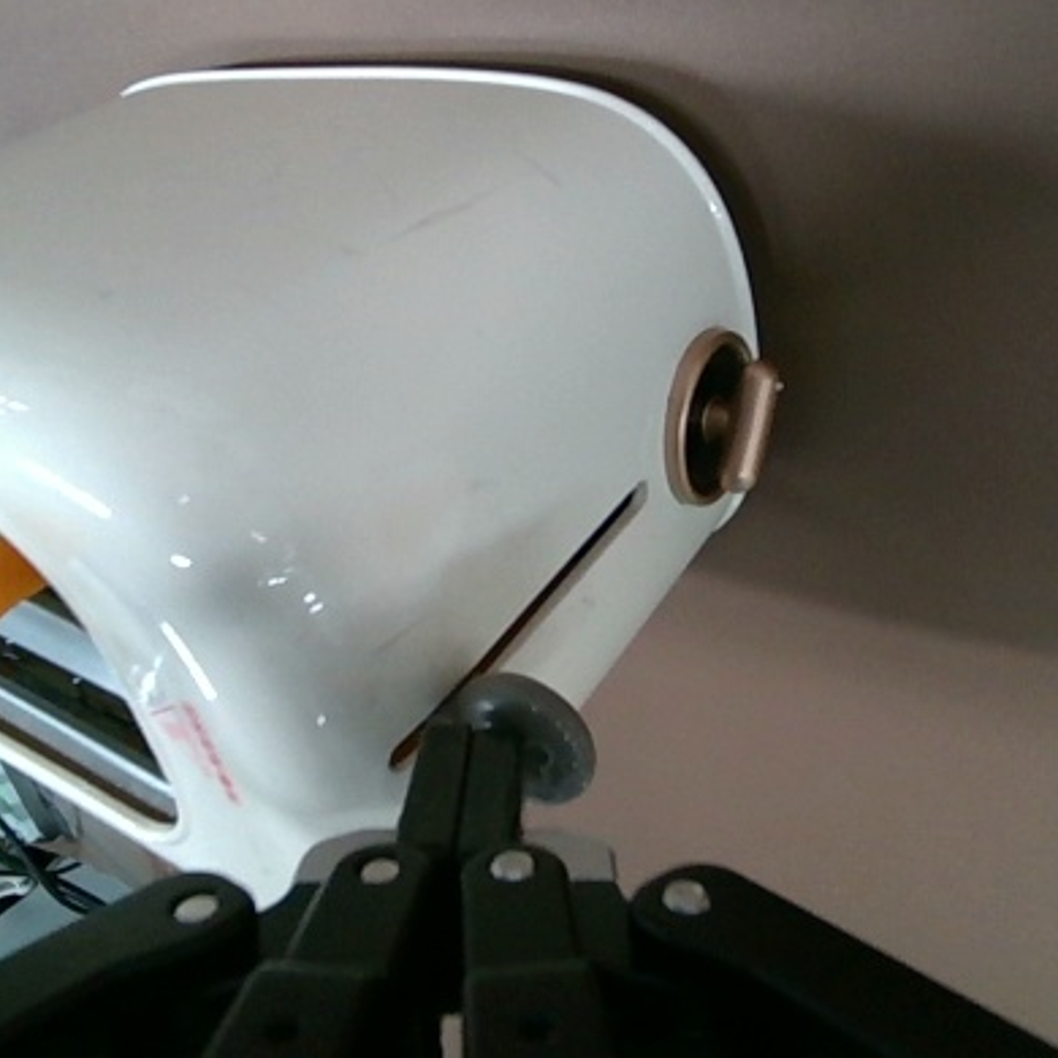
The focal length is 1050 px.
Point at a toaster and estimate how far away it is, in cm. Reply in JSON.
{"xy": [269, 438], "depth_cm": 15.5}
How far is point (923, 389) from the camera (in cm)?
24.9
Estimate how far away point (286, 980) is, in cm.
8.5
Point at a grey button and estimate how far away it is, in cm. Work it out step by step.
Pixel: (533, 736)
Endpoints: (471, 686), (588, 783)
Span in the image = sqrt((588 - 471)^2 + (783 - 686)^2) = 152 px
True span ≈ 2.3 cm
Distance = focal length * true span / span in the image = 1050 * 2.3 / 152 = 15.9 cm
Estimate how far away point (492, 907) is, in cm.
10.4
